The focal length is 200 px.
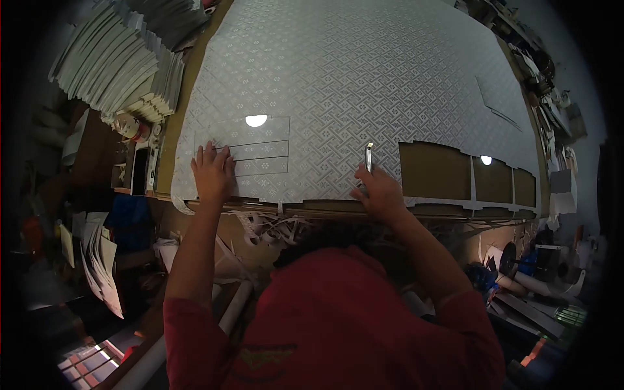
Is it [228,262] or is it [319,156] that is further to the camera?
[228,262]

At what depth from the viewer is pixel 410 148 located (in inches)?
18.41

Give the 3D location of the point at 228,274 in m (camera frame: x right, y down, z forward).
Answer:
(-0.607, 0.639, 1.328)

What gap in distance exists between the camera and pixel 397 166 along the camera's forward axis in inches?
18.19

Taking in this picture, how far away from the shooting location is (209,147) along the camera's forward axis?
0.451 metres

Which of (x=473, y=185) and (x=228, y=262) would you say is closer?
(x=473, y=185)

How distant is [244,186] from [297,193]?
0.130 meters

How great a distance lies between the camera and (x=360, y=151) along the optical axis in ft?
1.535

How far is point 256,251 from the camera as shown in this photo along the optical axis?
1.299 m

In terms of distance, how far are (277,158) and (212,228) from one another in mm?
223

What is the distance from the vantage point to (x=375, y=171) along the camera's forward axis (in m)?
0.405

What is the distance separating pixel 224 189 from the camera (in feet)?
1.381

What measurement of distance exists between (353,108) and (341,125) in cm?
6.2

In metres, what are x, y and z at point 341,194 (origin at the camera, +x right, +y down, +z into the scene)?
(0.076, 0.011, 0.460)

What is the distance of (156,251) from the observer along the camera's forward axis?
126.9 cm

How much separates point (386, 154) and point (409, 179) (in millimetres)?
87

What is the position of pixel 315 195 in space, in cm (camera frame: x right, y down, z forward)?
(1.5, 1.2, 46.3)

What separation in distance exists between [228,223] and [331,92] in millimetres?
1230

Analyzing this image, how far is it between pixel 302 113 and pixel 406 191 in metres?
0.330

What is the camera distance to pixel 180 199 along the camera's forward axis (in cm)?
46.9
